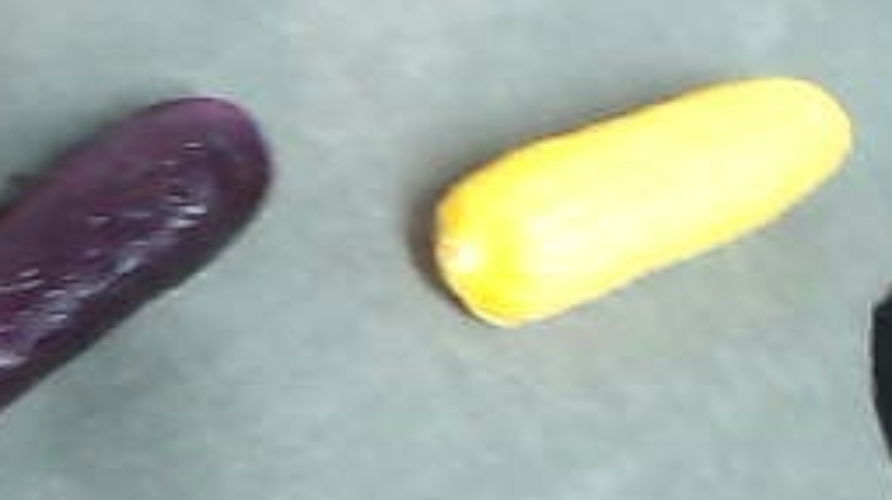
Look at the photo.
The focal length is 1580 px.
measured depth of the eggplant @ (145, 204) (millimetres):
362
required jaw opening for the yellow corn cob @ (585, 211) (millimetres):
38
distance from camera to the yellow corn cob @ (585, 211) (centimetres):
39.2
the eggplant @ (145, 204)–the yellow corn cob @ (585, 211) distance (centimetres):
10.9
